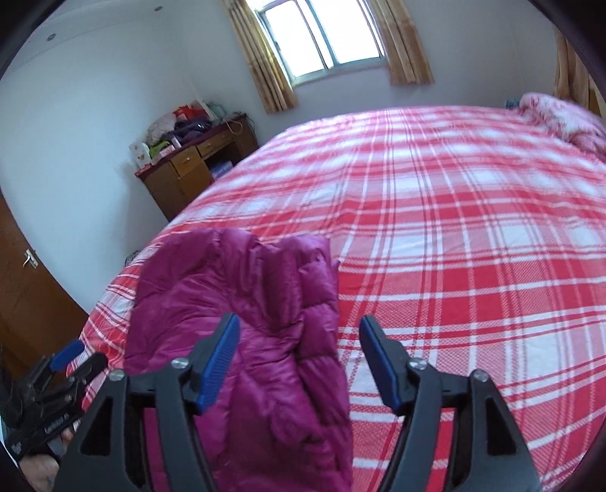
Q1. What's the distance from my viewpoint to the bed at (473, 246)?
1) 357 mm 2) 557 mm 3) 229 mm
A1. 3

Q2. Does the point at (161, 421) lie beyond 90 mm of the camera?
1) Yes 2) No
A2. 2

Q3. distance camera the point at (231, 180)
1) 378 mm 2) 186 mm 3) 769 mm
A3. 3

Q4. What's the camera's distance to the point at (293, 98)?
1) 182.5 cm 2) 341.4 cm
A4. 1

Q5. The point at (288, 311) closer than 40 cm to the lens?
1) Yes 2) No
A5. 1

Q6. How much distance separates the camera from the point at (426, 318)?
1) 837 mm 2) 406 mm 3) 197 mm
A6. 3

